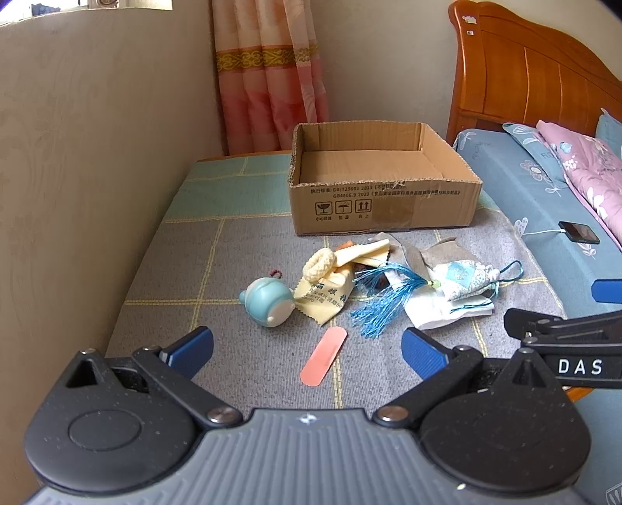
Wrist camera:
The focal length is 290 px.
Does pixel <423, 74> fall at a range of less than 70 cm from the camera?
No.
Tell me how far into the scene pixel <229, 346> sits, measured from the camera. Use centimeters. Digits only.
27.1
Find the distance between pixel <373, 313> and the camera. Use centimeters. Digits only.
27.9
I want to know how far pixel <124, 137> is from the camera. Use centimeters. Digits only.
32.9
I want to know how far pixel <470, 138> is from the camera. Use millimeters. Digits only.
954
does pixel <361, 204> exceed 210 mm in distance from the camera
Yes.
